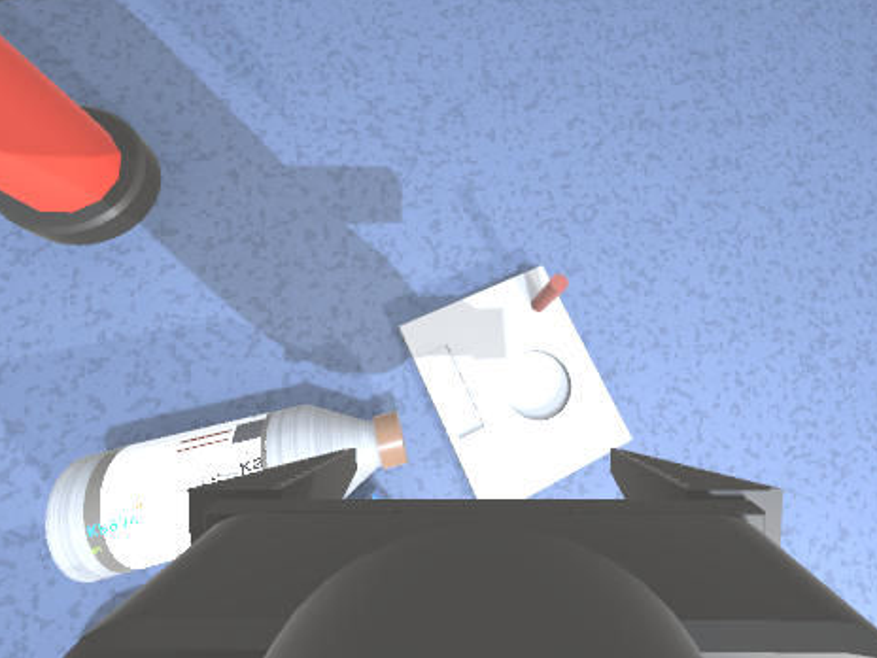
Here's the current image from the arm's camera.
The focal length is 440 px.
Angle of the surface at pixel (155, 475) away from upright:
68°
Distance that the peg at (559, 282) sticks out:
2in
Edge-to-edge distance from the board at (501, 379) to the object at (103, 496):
1in
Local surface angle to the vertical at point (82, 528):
83°
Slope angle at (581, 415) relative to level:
0°
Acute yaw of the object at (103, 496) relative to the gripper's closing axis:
14°
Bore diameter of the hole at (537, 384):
2in
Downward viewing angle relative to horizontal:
78°
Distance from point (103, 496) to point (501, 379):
8in
